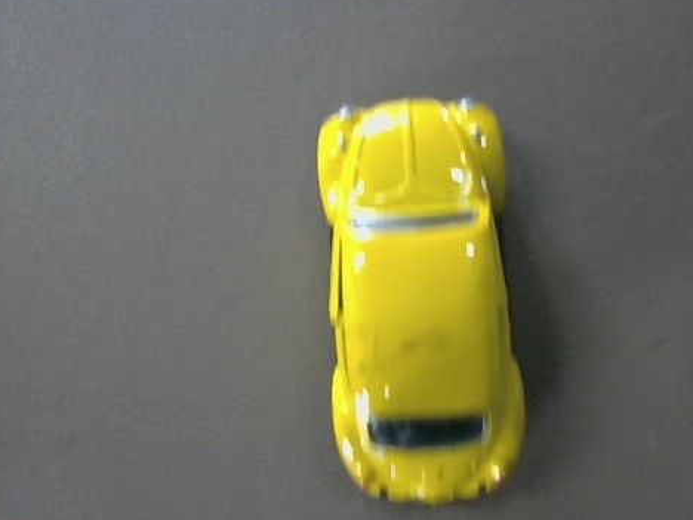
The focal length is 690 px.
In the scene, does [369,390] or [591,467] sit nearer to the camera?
[369,390]

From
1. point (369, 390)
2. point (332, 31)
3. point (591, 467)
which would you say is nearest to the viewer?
point (369, 390)

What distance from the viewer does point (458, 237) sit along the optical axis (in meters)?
0.151

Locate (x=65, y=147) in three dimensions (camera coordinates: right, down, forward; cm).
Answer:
(-8.1, -3.2, 20.3)

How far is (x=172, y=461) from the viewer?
190 mm

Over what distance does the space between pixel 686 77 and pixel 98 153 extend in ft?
0.549

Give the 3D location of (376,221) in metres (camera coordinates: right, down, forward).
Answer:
(0.007, -0.009, 0.154)

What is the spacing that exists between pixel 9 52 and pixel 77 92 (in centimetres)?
2.5

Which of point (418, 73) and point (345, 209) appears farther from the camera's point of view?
point (418, 73)

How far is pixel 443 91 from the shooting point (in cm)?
19.2

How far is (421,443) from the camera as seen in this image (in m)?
0.153

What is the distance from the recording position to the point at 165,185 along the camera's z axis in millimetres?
198

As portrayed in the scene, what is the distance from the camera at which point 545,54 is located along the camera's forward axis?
19.0cm

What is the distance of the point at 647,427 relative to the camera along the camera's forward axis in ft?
0.580

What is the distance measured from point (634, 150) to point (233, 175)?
0.112 metres

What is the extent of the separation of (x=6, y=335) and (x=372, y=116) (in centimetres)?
12.0

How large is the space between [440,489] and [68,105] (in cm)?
14.8

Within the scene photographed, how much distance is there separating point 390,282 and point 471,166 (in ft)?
0.112

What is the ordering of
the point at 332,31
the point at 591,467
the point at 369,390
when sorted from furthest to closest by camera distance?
1. the point at 332,31
2. the point at 591,467
3. the point at 369,390

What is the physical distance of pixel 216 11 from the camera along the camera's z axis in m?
0.202

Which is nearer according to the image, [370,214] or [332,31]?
[370,214]

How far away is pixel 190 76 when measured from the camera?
20.1 centimetres

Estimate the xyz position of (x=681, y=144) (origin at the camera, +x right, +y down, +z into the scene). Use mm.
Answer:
(92, -32, 184)
